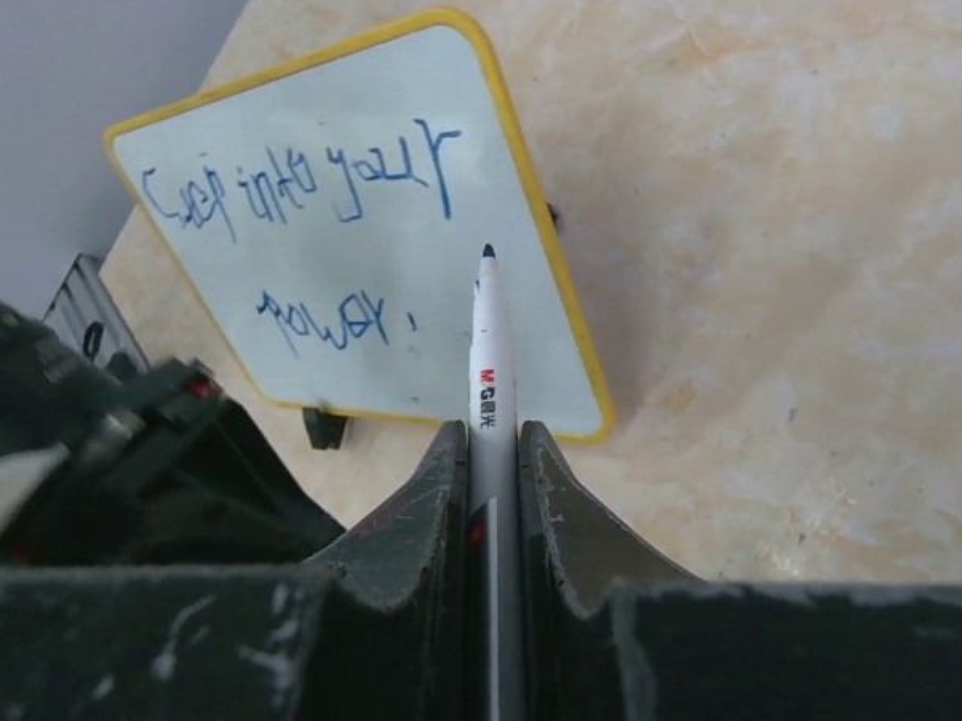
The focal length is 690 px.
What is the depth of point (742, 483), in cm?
33.0
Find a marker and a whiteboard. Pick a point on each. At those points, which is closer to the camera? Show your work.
Marker: at (492, 424), depth ≈ 13.7 cm
Whiteboard: at (328, 181), depth ≈ 33.6 cm
Comparison: 13.7 < 33.6
Closer: marker
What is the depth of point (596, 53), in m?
0.448
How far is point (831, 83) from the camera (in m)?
0.354
